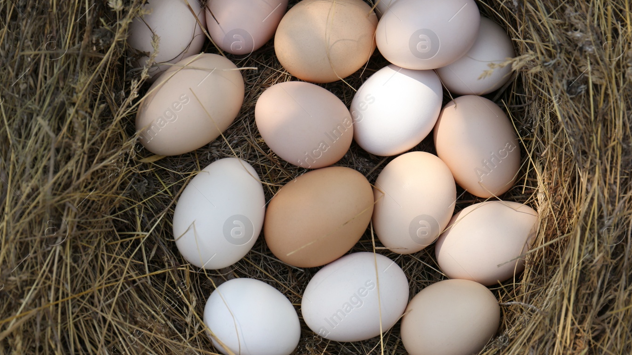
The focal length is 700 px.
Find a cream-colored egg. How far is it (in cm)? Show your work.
Position in the image: (190, 104)
Edge pixels: (143, 144), (236, 66)
Size in pixels = sqrt((236 - 143)^2 + (144 - 66)^2) = 121 px
Real size ≈ 6.0 cm
Distance from the camera = focal length * real size / size in pixels = 700 * 6.0 / 121 = 34.7 cm
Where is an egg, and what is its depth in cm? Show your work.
Position in the image: (220, 214)
Edge pixels: (199, 266), (242, 161)
Size in pixels = sqrt((242 - 199)^2 + (266 - 161)^2) = 113 px
Real size ≈ 5.7 cm
Distance from the camera = focal length * real size / size in pixels = 700 * 5.7 / 113 = 35.3 cm
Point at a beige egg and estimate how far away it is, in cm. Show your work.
Position in the image: (318, 216)
Edge pixels: (270, 250), (367, 180)
Size in pixels = sqrt((367 - 270)^2 + (250 - 180)^2) = 120 px
Real size ≈ 5.9 cm
Distance from the camera = focal length * real size / size in pixels = 700 * 5.9 / 120 = 34.4 cm
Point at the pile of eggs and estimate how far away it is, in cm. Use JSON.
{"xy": [328, 133], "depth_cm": 34.5}
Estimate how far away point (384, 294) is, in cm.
35.0
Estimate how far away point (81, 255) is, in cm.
32.1
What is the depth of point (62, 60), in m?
0.321
